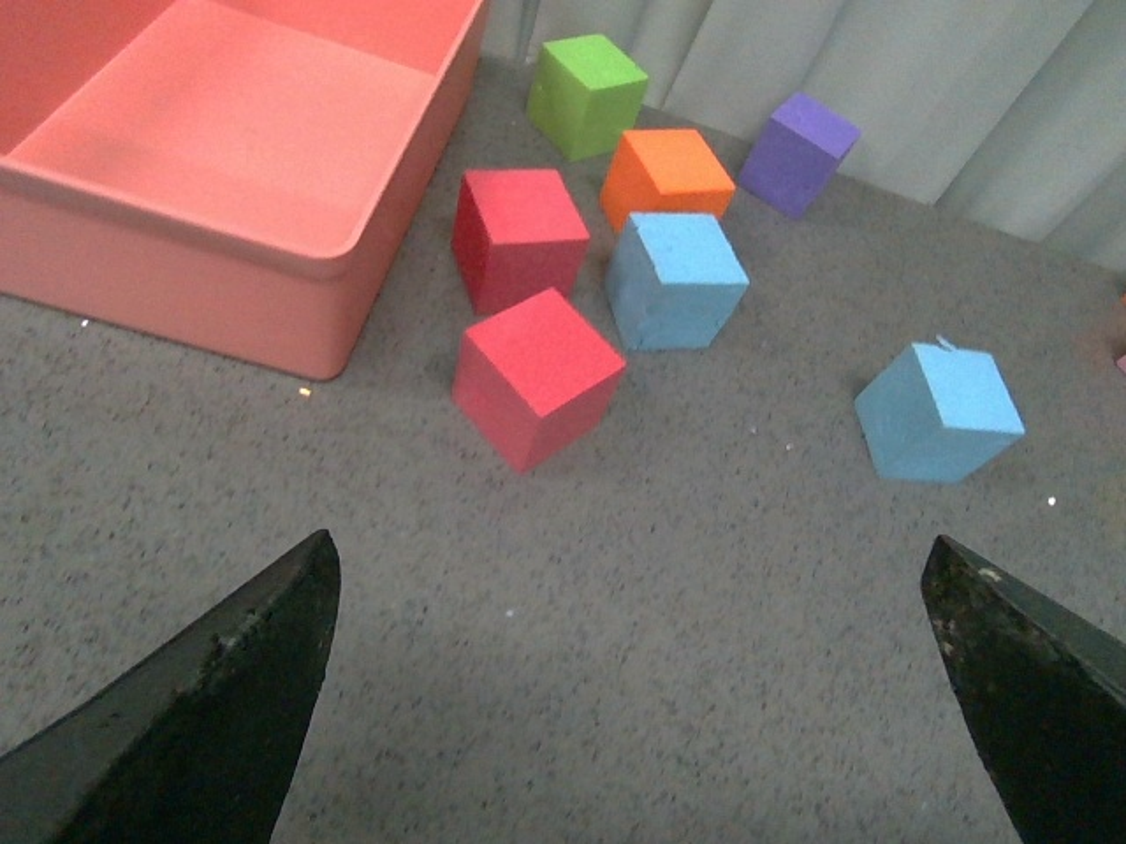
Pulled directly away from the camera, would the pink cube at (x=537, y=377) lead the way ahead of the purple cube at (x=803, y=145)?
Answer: No
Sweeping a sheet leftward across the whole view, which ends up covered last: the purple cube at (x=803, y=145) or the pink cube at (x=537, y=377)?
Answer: The pink cube
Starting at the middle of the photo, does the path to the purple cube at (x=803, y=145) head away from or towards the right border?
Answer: Towards
